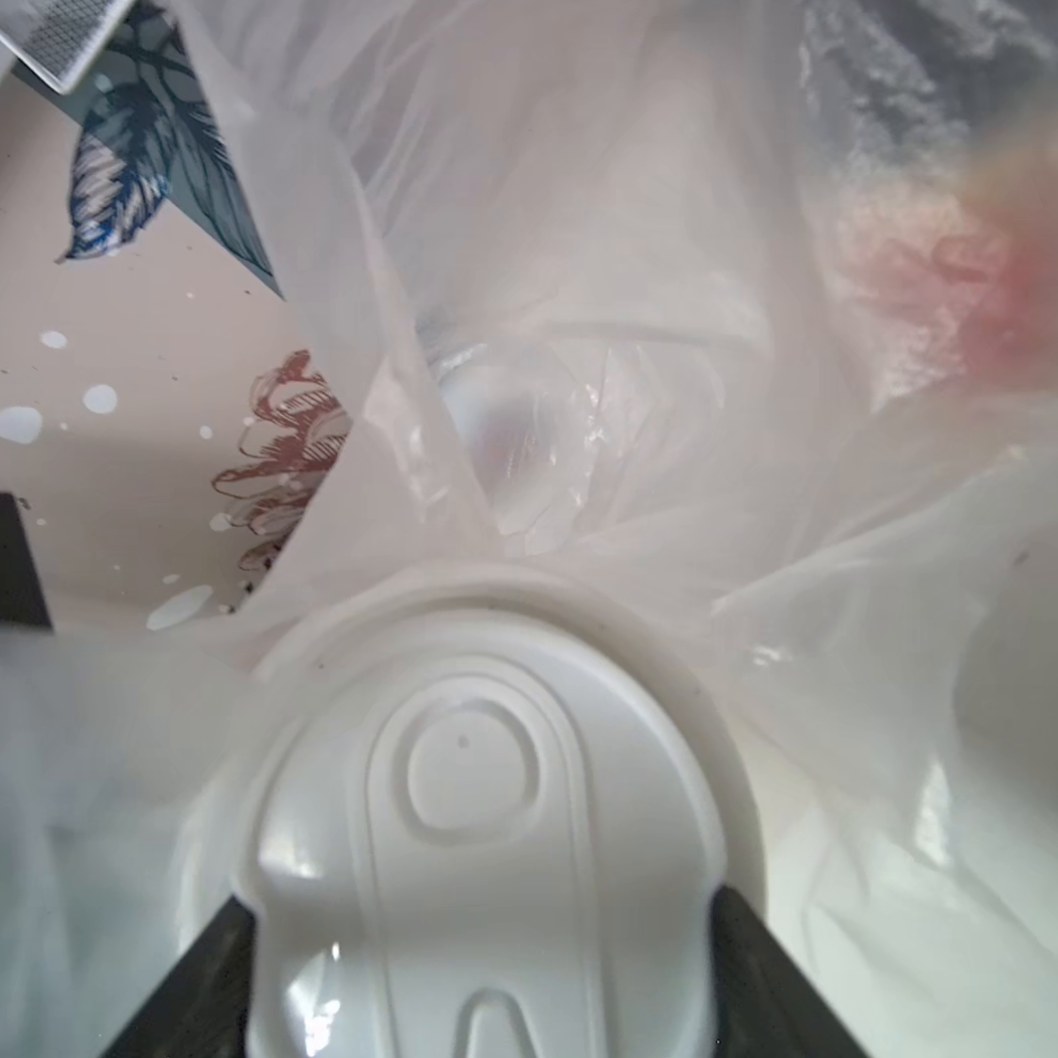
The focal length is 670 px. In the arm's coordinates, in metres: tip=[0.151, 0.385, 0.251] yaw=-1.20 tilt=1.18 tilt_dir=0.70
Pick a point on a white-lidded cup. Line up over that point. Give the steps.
White-lidded cup: at (484, 830)
Where the gripper would land: (487, 923)
Error right in the image ≈ 0.008 m
Error up in the image ≈ 0.009 m
Image right, in the arm's axes = (cos(yaw), sin(yaw)) = (cos(-1.20), sin(-1.20)) = (0.362, -0.932)
Image up, in the arm's axes = (-sin(yaw), cos(yaw)) = (0.932, 0.362)
Move = error right × image right + error up × image up = 0.008 × (0.362, -0.932) + 0.009 × (0.932, 0.362) = (0.011, -0.004) m
New position = tip + move = (0.151, 0.385) + (0.011, -0.004) = (0.162, 0.381) m
Distance to move = √(0.011² + (-0.004)²) = 0.012 m
Lined up to begin with (within 0.02 m)? 0.012 < 0.02, so yes
